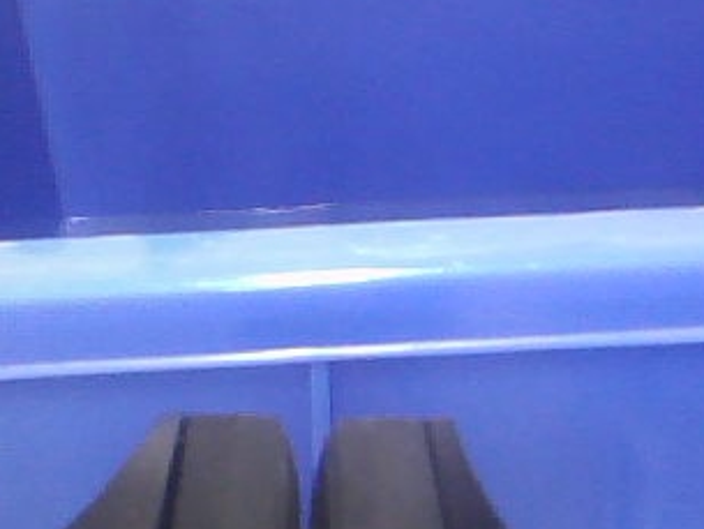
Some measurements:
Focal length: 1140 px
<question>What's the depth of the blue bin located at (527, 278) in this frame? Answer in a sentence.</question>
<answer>The camera is 161 millimeters from the blue bin located at (527, 278).</answer>
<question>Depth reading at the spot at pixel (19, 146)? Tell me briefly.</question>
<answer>Maybe 464 millimeters.</answer>
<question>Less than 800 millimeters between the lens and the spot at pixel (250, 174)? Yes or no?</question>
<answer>yes</answer>
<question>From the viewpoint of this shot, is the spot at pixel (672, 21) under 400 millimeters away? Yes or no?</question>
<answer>no</answer>
